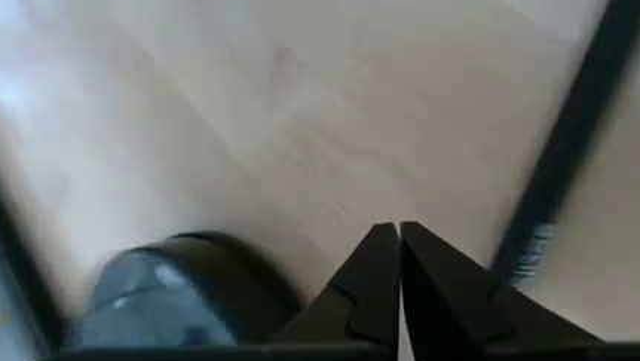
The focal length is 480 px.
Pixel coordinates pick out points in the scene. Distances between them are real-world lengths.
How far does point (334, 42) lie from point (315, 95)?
0.060ft

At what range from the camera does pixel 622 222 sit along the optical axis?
104 millimetres

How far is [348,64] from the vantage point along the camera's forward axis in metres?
0.146

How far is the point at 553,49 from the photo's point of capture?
10.9 cm

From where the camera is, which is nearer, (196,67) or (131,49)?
(196,67)

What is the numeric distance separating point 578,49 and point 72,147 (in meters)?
0.248

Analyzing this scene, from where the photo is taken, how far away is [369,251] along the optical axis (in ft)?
0.291

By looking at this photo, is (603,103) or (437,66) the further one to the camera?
(437,66)

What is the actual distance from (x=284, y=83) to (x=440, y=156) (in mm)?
62

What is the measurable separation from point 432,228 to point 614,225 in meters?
0.045

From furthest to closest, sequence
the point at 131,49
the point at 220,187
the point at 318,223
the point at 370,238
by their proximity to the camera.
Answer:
the point at 131,49 > the point at 220,187 > the point at 318,223 > the point at 370,238

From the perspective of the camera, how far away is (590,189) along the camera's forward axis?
107 millimetres

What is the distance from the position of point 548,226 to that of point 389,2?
0.245 feet

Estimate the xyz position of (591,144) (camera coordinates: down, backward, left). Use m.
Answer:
(-0.008, -0.106, -0.062)

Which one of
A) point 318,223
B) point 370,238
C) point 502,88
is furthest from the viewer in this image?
point 318,223

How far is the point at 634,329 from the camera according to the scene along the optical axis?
104 mm

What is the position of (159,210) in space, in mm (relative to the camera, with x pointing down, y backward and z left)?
(13, -216, 70)

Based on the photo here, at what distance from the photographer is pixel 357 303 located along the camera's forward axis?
0.227 feet

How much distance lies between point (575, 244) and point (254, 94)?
0.374ft

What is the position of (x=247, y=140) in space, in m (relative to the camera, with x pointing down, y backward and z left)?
(-0.015, -0.177, 0.026)

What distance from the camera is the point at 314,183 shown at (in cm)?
15.9

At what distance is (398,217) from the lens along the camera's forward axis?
140mm

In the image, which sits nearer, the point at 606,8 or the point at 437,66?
the point at 606,8
